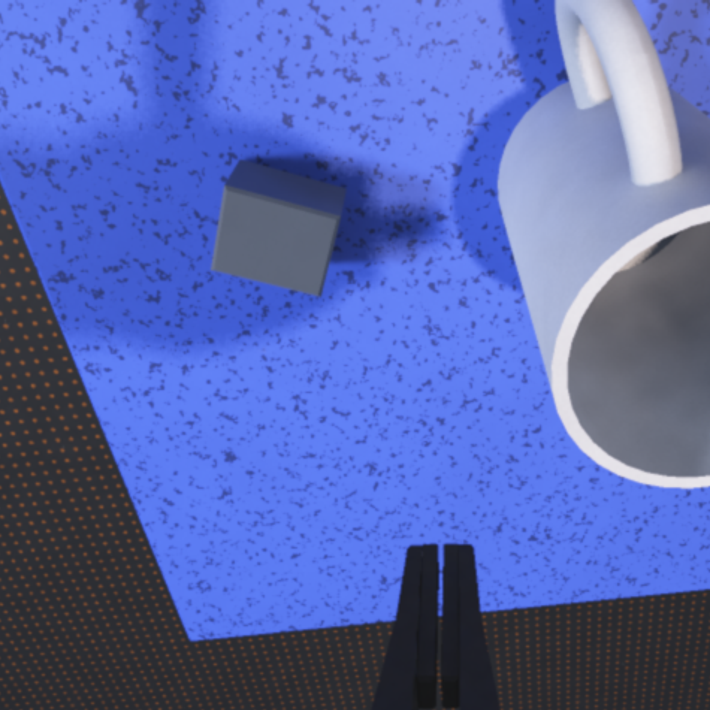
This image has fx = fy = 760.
up/down move to align with the block located at column 277, row 227 (tool frame)	0.002 meters up.
lateral move to align with the mug located at column 701, row 304	0.073 meters to the right.
left or right from the jaws to the block located at column 277, row 227	Left.
